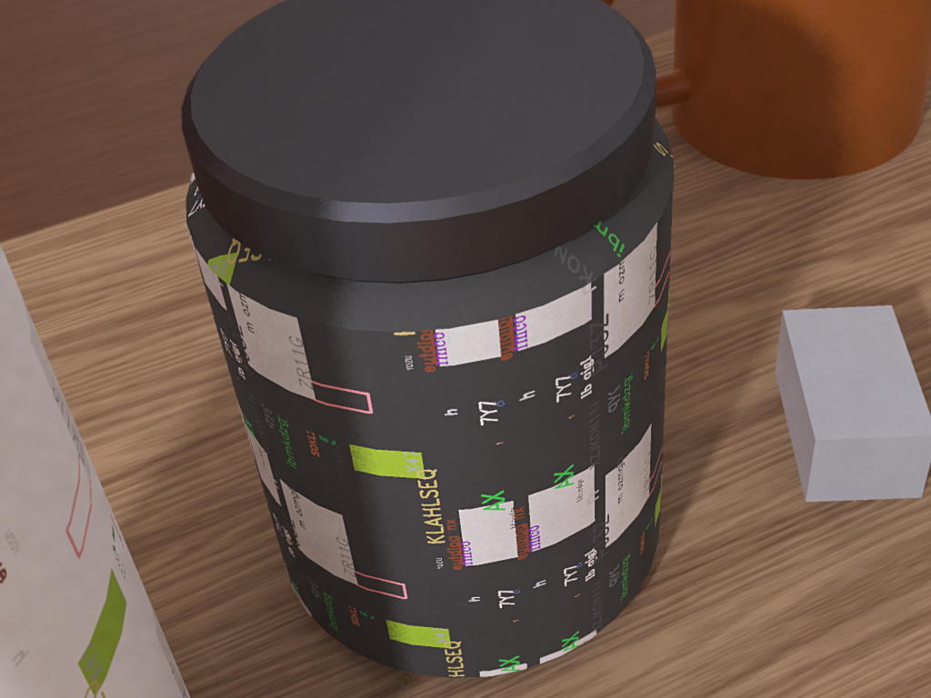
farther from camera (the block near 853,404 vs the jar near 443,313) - the block
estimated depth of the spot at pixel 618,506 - 237 mm
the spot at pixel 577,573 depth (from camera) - 240 mm
